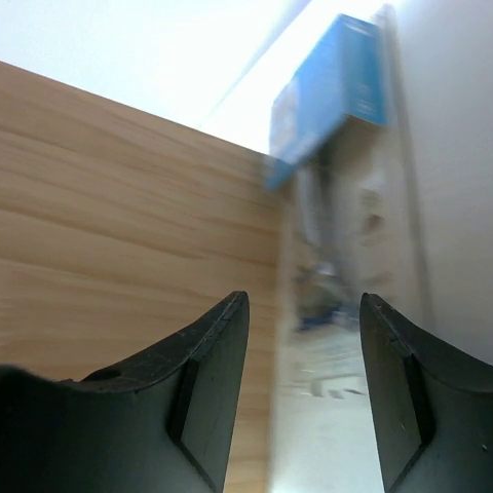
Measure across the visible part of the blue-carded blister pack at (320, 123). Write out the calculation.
True size ≈ 8.7 cm
Edges: (272, 188), (379, 46)
Size in pixels = √((379 − 272)² + (188 − 46)²) = 178 px
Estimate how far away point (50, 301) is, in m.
0.173
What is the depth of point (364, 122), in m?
0.178
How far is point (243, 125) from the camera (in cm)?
34.9
